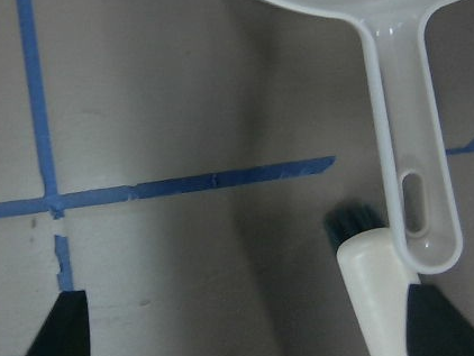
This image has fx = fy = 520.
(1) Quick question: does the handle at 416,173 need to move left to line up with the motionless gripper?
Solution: Yep
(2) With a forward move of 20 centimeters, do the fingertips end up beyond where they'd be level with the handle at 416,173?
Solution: Yep
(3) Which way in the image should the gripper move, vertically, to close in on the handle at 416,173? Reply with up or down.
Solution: Up
